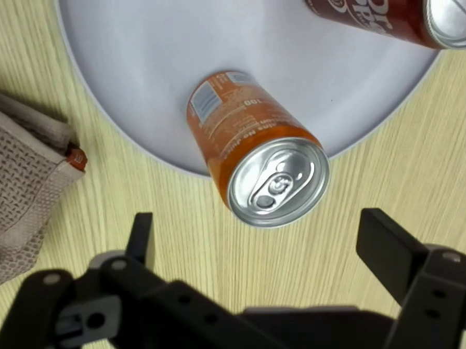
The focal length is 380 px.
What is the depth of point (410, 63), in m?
0.28
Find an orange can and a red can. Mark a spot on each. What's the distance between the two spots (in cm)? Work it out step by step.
Orange can: at (266, 157), depth ≈ 18.0 cm
Red can: at (439, 24), depth ≈ 16.1 cm
Offset across the image ≈ 8.8 cm
Depth offset = 18.0 − 16.1 = 1.9 cm
Straight-line distance = √(offset across the image² + depth offset²) = √(8.8² + 1.9²) = 9.0 cm
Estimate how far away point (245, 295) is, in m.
0.39
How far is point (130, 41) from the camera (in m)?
0.24
